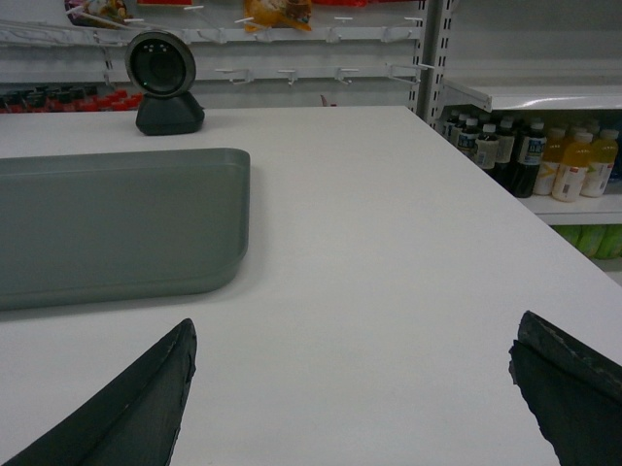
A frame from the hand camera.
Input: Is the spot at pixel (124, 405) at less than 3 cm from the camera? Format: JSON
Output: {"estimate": false}
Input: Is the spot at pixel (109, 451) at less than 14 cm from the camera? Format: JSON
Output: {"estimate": true}
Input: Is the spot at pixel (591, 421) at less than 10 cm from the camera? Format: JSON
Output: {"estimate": true}
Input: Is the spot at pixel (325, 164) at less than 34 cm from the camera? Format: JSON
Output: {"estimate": false}
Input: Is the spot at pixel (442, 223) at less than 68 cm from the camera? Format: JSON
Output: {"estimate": true}
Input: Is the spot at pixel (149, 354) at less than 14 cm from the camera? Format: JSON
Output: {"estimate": true}
